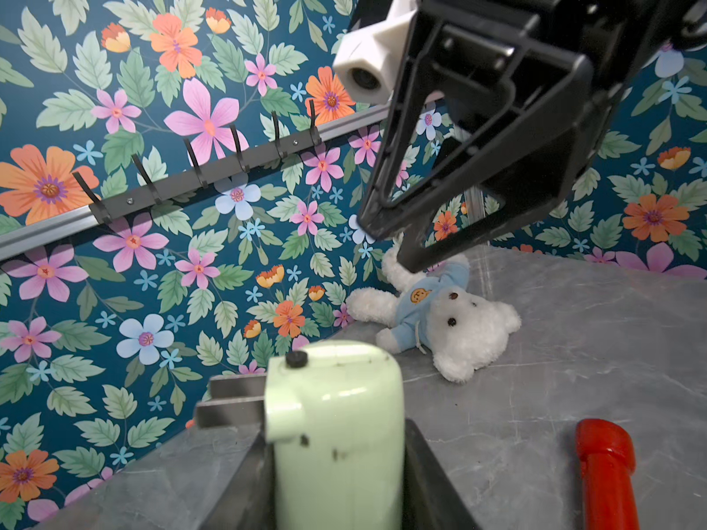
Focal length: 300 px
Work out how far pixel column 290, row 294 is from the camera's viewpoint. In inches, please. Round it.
25in
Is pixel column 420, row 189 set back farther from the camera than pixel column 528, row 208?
no
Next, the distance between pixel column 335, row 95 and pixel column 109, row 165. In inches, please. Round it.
17in
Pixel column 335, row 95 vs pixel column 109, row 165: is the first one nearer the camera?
no
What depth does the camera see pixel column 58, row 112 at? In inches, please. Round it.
16in
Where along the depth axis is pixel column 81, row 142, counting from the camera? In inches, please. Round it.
17in
